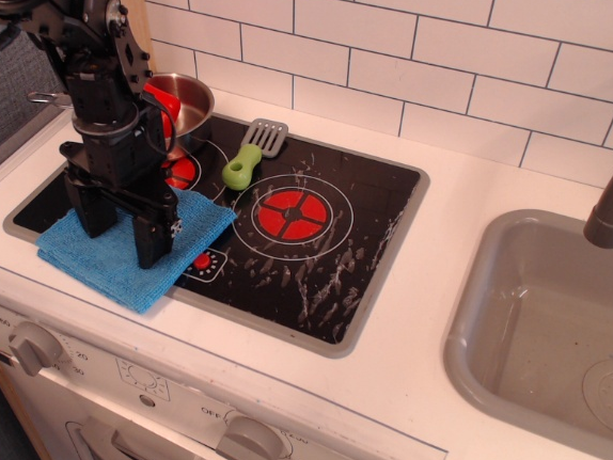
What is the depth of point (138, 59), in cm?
37.4
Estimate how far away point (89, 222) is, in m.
0.460
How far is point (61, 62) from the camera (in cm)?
36.8
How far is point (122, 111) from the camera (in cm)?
37.8
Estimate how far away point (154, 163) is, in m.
0.426
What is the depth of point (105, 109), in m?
0.375
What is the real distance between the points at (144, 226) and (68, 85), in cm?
9.8
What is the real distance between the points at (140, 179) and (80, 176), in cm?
5.2
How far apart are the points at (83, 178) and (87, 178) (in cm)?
0.3
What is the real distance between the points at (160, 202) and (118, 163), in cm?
3.5
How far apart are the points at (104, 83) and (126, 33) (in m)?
0.031
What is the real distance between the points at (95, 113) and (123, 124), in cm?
1.7
